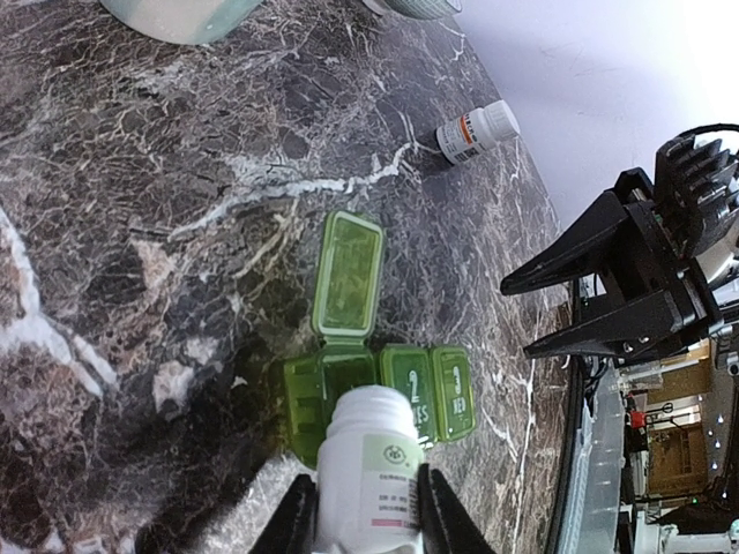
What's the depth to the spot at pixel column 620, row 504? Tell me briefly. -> Close to 65.3 centimeters.
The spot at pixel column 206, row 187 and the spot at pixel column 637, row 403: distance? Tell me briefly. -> Estimated: 412.6 centimeters.
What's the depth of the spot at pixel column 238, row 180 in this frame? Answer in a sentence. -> It's 13.6 centimeters away.
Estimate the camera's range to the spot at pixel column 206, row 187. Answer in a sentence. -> It's 12.5 centimeters away.
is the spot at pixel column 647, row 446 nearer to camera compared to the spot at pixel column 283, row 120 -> no
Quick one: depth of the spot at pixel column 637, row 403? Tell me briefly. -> Approximately 299.9 centimeters.
